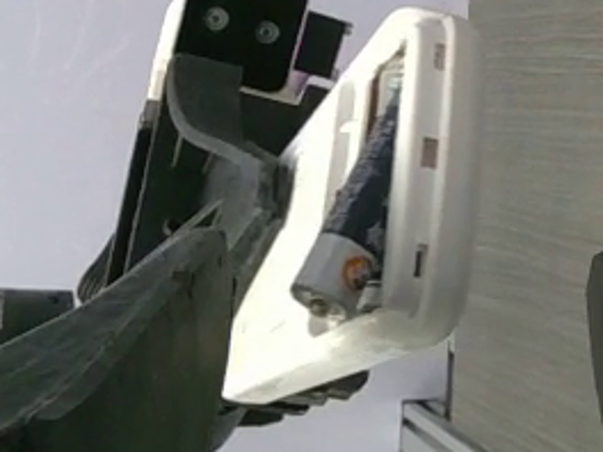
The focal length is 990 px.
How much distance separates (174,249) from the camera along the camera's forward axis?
0.139 metres

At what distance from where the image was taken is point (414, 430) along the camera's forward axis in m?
0.794

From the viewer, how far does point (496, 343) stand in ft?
2.184

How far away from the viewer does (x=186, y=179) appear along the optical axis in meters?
0.288

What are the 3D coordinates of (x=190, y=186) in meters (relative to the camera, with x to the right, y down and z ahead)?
(-0.030, -0.012, 0.287)

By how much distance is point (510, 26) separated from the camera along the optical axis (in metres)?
0.642

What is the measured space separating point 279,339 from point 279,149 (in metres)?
0.124

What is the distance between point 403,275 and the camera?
0.142m

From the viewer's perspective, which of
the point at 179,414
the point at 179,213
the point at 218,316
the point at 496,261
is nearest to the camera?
the point at 179,414

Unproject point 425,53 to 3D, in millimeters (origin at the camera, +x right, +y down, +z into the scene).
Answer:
(19, -27, 151)

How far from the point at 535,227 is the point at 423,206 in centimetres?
48.7

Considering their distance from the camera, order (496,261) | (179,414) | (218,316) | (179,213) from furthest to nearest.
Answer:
(496,261) > (179,213) > (218,316) > (179,414)

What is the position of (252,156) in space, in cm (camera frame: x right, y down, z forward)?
(-1.0, -1.6, 22.0)

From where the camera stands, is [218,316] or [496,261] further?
[496,261]

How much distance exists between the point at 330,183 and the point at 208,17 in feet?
0.576

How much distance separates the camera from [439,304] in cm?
14.2

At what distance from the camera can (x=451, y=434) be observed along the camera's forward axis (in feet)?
2.402

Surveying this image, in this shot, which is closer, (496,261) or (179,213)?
(179,213)

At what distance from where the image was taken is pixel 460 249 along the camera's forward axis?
5.63 inches

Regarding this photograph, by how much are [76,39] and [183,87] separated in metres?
0.445

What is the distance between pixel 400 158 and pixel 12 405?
0.075m

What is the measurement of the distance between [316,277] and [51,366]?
5.5 cm

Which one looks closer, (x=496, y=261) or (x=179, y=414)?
(x=179, y=414)
